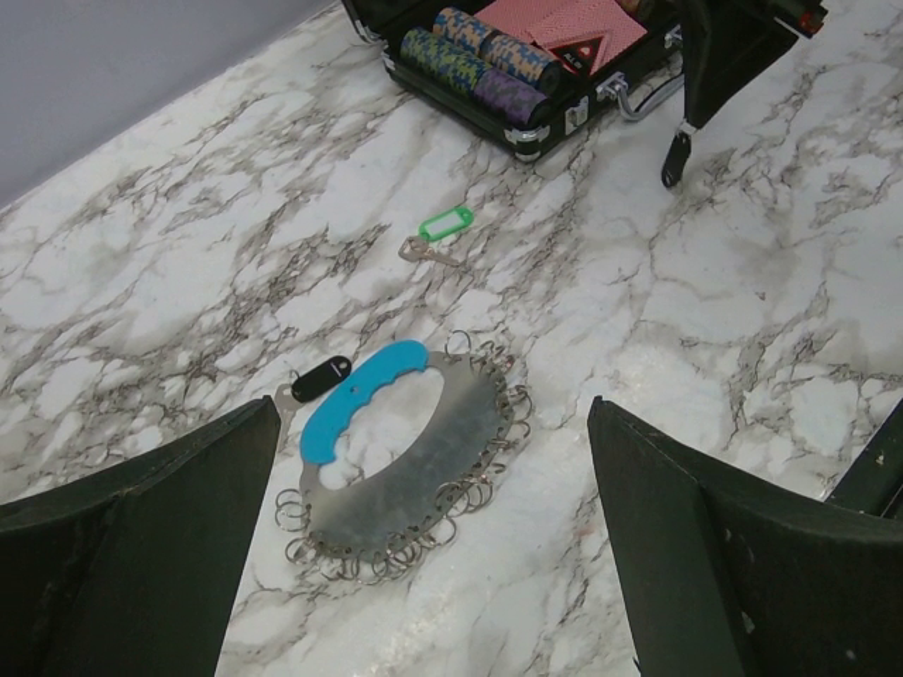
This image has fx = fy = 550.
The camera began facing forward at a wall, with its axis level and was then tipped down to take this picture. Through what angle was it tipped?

~60°

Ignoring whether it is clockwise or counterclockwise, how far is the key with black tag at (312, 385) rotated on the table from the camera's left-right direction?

~36°

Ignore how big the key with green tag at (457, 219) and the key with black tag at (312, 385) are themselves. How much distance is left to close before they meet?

~123 millimeters

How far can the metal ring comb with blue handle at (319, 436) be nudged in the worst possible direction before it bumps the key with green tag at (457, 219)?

~98 millimeters

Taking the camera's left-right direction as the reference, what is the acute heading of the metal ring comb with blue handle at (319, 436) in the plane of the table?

~46°

